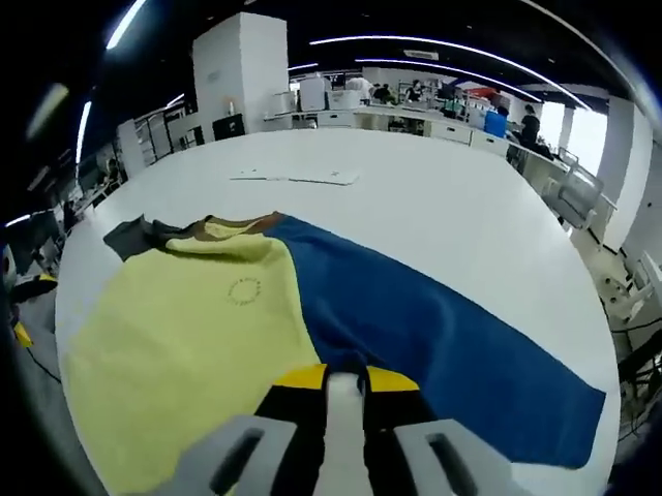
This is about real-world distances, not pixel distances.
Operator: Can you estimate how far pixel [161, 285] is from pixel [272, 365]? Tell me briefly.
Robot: Around 18.3 cm, point to point.
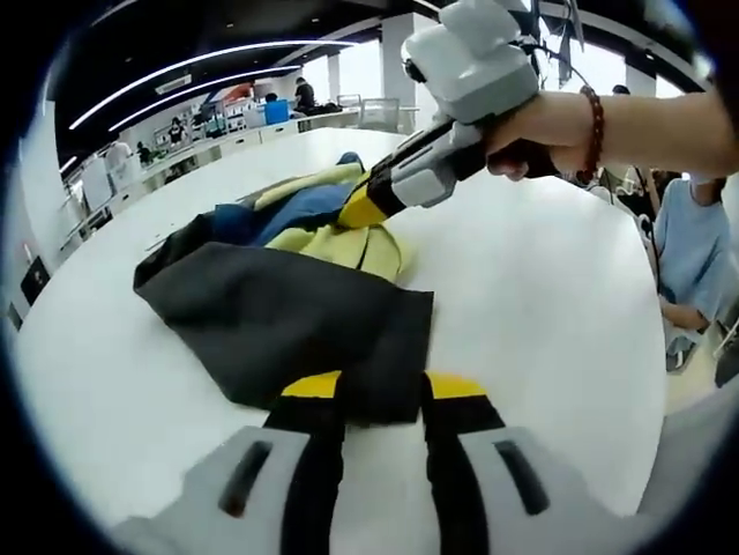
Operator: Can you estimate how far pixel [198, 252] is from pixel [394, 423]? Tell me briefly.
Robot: Around 16.8 cm, point to point.
